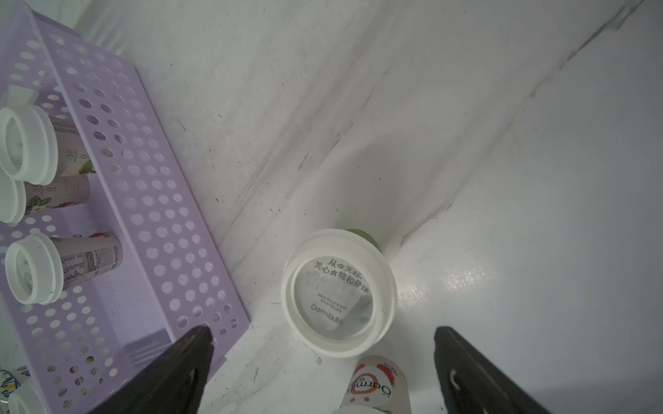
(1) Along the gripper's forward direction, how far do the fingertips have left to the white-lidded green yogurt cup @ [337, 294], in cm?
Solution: Around 4 cm.
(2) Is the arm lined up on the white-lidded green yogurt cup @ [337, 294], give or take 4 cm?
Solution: Yes.
